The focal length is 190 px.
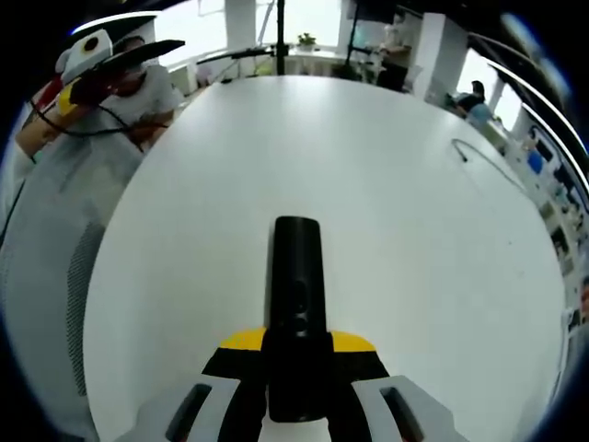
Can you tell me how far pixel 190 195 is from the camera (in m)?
0.189

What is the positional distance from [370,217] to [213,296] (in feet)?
0.515

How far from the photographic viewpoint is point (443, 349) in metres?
0.112

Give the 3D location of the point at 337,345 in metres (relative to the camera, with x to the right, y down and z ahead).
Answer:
(0.021, 0.056, 0.087)

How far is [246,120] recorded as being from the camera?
0.940ft

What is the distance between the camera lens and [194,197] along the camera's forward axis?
0.616ft

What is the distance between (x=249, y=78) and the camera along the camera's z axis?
0.489 meters

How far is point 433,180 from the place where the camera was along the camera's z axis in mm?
226

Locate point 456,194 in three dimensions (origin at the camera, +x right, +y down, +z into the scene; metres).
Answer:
(0.246, -0.063, 0.216)

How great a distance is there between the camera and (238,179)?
20.3 centimetres

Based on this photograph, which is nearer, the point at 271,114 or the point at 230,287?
the point at 230,287

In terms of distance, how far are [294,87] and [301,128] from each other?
267 mm

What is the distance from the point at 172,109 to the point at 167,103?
0.040 m

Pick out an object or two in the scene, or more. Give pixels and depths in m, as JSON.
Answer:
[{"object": "table", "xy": [386, 185], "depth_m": 0.208}]

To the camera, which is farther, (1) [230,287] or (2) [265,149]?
(2) [265,149]

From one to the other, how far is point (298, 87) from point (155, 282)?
0.533m

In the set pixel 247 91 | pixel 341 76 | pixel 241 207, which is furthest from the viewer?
pixel 341 76

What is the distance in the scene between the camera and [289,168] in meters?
0.215
